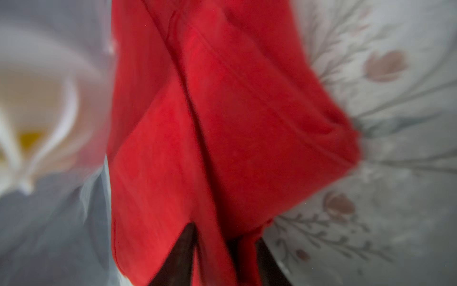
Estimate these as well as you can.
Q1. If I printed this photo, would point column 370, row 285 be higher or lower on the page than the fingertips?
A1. lower

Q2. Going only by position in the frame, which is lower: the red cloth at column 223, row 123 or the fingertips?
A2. the fingertips

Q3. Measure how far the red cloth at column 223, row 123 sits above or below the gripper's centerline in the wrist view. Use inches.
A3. 2.2 inches up

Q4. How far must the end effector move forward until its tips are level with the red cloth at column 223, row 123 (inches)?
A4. 0.8 inches

